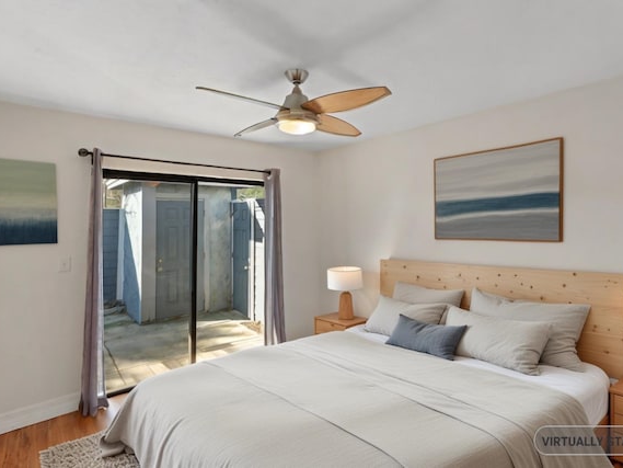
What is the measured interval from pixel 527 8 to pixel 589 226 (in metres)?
1.67

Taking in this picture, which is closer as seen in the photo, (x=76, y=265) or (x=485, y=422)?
(x=485, y=422)

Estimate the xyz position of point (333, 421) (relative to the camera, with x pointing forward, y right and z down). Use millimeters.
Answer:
(1776, 103, 865)

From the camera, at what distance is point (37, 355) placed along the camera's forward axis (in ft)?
10.1

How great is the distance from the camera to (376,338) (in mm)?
3231

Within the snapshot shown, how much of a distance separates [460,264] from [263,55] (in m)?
2.37

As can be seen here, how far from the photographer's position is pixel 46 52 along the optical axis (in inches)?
84.0

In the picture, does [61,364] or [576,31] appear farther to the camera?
[61,364]

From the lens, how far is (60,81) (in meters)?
2.54

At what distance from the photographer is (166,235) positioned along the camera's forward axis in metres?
3.85

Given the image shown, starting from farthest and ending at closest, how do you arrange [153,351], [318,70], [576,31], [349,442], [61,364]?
[153,351], [61,364], [318,70], [576,31], [349,442]

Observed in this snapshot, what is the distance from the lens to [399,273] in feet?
12.5

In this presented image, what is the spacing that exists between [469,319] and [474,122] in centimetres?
167

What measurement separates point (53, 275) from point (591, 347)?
4.06m

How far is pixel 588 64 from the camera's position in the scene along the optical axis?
7.50ft

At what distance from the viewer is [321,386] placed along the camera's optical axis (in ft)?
7.19

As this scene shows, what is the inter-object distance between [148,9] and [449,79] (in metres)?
1.82

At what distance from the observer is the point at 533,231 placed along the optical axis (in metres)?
2.91

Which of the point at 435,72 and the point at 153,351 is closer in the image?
the point at 435,72

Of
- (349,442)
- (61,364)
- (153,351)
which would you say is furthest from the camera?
(153,351)

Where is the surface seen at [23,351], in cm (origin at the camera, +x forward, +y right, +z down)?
(302, -221, 90)

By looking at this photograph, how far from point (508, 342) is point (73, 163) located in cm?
355

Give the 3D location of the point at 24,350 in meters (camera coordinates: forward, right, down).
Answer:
(3.03, -2.21, 0.90)
